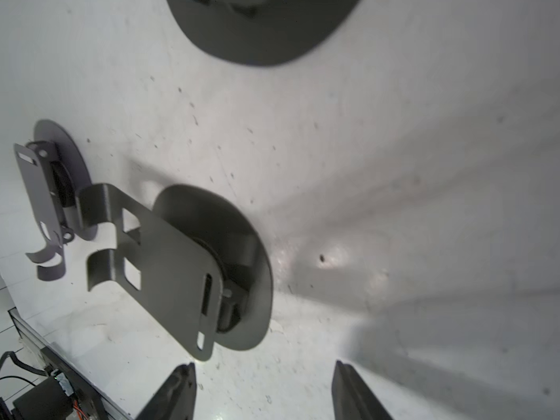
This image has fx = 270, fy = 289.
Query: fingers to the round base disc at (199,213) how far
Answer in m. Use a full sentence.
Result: The distance from the fingertips to the round base disc at (199,213) is 0.070 m.
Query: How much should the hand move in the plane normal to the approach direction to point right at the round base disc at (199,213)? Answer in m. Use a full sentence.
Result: Move the gripper 0.031 m to the left and 0.038 m up.
